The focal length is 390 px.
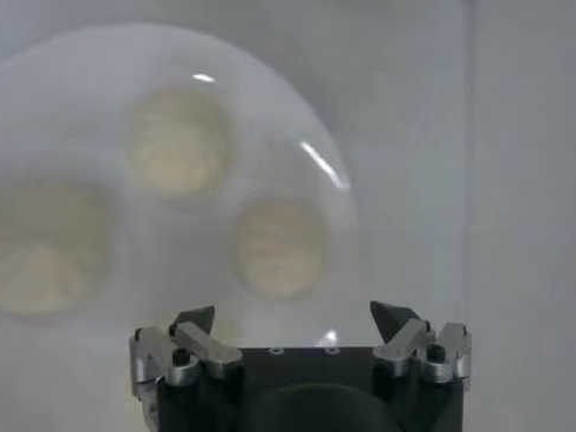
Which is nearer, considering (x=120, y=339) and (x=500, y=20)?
(x=120, y=339)

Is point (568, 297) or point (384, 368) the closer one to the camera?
point (384, 368)

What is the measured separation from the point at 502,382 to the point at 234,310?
311mm

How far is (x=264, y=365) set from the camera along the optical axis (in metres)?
0.153

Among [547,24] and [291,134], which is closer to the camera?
[291,134]

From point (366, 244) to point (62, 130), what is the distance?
29.6 cm

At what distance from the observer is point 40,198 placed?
258 mm

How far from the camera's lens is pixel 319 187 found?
0.369 m

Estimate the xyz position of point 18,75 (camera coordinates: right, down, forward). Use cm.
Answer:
(-17.9, -9.3, 25.1)

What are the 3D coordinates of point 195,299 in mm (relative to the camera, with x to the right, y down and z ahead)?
(-75, 67, 308)

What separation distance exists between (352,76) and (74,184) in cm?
30.2

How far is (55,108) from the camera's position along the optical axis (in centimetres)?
26.3

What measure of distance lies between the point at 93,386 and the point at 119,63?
0.760 ft

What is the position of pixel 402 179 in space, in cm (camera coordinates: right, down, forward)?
(13.3, -4.3, 45.2)

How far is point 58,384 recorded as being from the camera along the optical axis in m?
0.251

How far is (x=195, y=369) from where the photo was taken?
5.73 inches

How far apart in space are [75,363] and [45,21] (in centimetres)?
24.5

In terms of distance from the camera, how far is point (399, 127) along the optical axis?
456 millimetres

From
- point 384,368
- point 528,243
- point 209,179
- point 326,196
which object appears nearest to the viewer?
point 384,368

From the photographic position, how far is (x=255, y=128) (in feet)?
1.108

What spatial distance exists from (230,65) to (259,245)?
15.6 centimetres

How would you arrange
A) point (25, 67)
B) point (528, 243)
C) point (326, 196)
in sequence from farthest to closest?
point (528, 243), point (326, 196), point (25, 67)

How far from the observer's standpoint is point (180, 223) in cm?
30.9
